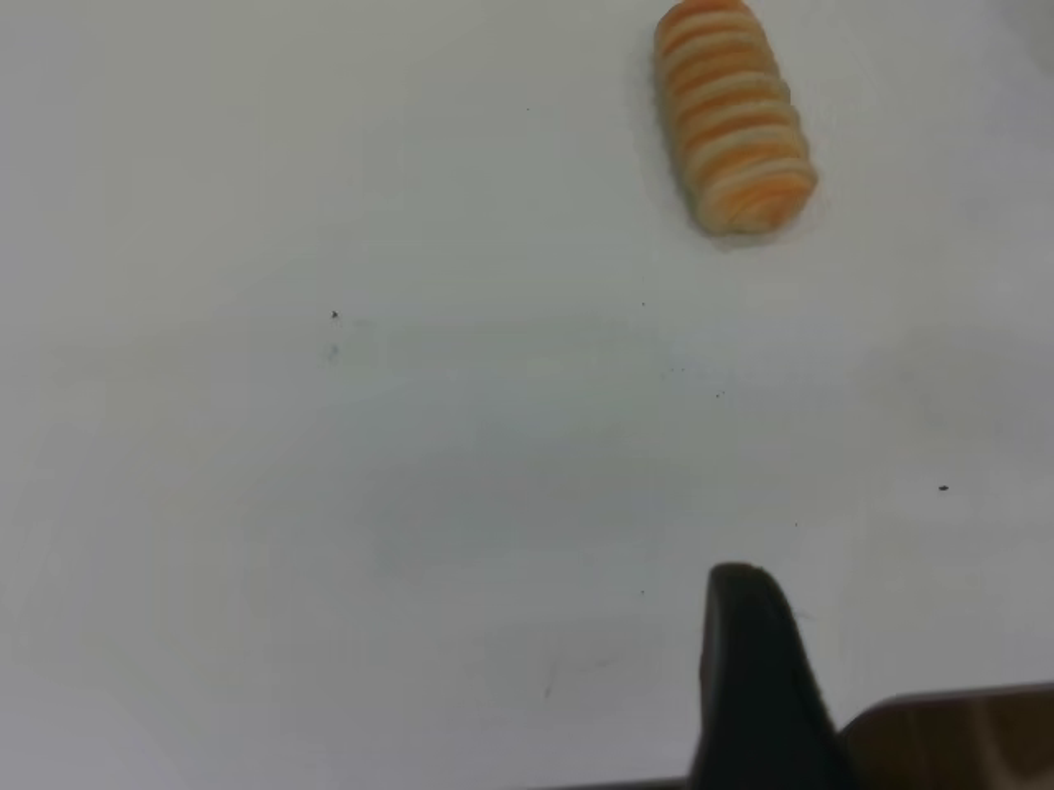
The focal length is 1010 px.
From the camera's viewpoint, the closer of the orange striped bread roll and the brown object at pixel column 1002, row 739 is the brown object.
